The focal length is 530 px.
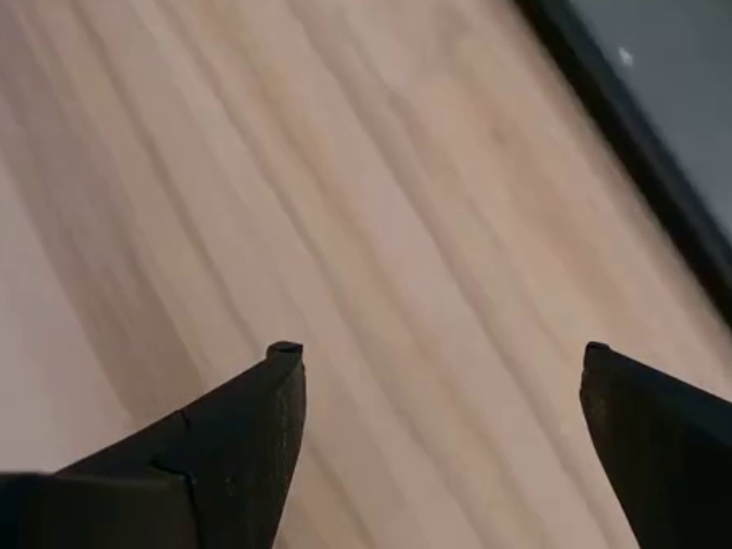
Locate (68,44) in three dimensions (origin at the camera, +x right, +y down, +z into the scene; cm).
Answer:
(-12.6, -9.8, 23.2)

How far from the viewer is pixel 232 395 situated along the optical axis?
81mm

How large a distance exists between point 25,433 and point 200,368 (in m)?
0.059

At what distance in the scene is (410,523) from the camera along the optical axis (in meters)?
0.207

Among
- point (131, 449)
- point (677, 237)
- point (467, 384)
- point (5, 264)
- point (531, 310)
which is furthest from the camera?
point (677, 237)

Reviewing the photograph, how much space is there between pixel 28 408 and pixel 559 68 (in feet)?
1.016

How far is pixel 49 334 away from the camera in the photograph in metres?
0.195

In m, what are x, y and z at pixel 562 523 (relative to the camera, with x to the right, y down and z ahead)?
(0.087, 0.109, 0.224)

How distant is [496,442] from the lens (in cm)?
22.7

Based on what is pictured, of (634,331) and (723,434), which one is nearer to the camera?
(723,434)

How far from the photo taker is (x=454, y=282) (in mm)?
245

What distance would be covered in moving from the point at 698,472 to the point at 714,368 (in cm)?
25.0

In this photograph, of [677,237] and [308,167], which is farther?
[677,237]

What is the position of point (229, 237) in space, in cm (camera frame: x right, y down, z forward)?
(-5.6, -1.5, 22.3)

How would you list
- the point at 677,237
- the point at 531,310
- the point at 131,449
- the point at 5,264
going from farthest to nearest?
the point at 677,237
the point at 531,310
the point at 5,264
the point at 131,449

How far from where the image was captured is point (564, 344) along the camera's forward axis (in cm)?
25.1

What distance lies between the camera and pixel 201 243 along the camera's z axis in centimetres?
21.9

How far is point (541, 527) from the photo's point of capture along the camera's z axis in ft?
0.725

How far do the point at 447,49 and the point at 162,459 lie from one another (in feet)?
0.905

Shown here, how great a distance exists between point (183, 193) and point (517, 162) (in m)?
0.167

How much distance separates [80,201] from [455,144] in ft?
0.564

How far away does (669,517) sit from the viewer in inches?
2.97
